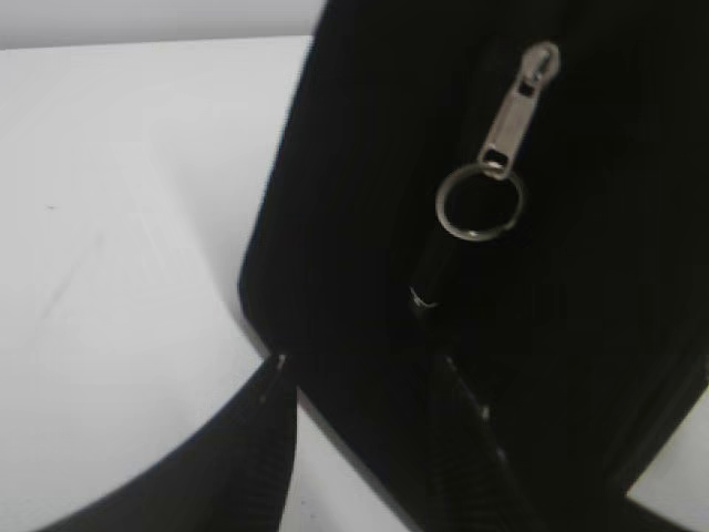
Query: Tell me which of the zipper at (512, 123) and the surface at (158, 473) is more distant from the lens.
Result: zipper at (512, 123)
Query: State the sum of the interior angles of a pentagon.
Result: The interior angles of a pentagon add up to 540 degrees.
Query: Which object, the surface at (453, 87) or the surface at (277, 120), has more distance to the camera?
Result: surface at (277, 120)
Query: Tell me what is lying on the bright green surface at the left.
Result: The surface is white, not green.
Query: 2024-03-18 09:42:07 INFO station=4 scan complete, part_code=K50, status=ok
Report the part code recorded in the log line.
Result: The part code recorded is K50.
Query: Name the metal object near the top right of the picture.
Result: A zipper pull
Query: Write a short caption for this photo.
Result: Black bag with a ringed zipper pull
